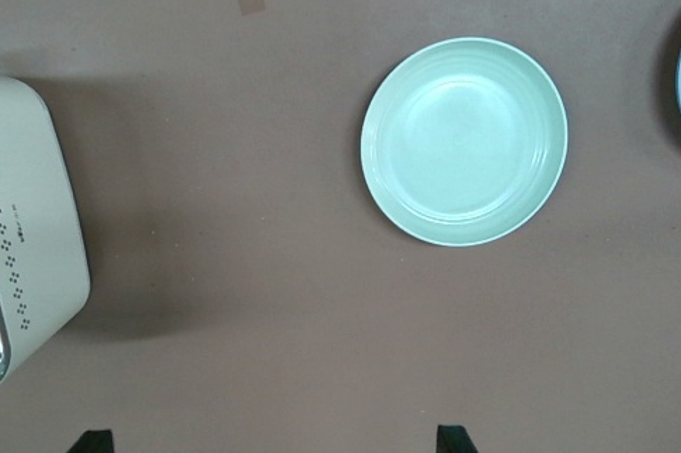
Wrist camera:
Would turning the camera right swing it away from or toward the toaster? Answer: away from
If the camera pans steadily, which direction, left or right, makes the toaster drop out of view soonest? Answer: right
With 12 o'clock as straight ahead, which is closer to the direction of the mint-green plate located at (464, 143) for a viewer in front of the camera looking back at it: 3 o'clock or 9 o'clock? Answer: 9 o'clock
